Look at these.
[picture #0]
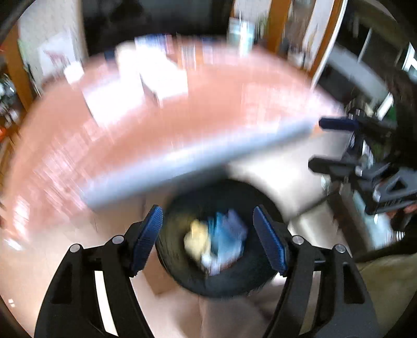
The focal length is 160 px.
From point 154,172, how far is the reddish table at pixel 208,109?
0.111 m
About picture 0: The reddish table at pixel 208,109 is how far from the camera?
0.198 m
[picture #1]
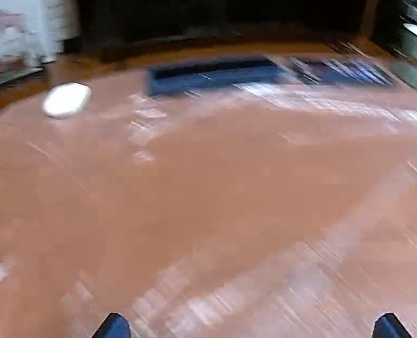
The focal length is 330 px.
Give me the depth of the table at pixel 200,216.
0.225 m
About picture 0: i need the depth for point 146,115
0.182 m
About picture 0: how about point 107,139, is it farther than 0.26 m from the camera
No
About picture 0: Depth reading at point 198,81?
0.237 m
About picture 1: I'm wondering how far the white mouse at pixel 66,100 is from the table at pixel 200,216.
0.230 m
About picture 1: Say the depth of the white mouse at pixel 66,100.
0.348 m
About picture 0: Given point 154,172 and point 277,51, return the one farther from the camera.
Point 277,51
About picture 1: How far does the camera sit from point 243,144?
0.287 m
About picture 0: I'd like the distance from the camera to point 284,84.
0.284 m
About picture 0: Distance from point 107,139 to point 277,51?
2.267 m
